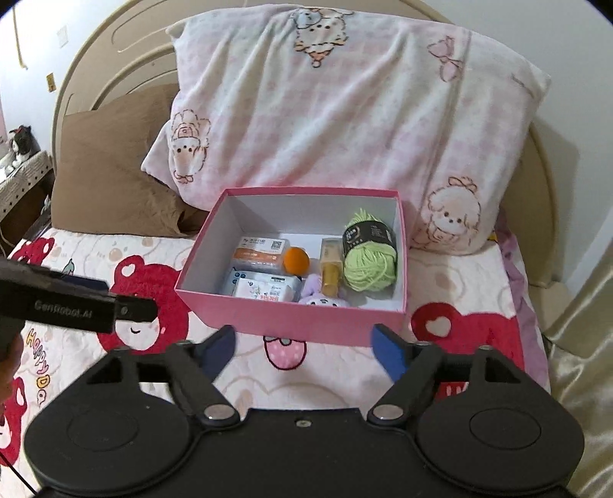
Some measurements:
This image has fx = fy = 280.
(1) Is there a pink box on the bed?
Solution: Yes
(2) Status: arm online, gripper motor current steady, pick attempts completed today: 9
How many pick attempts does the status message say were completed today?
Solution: 9 attempts
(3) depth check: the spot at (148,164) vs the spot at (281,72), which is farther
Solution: The spot at (148,164)
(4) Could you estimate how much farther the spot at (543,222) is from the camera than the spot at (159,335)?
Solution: Approximately 87 millimeters
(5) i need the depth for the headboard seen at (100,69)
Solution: Approximately 493 millimeters
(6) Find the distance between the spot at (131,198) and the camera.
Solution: Approximately 524 millimeters
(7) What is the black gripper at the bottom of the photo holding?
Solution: Nothing
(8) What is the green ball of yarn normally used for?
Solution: Knitting or crocheting
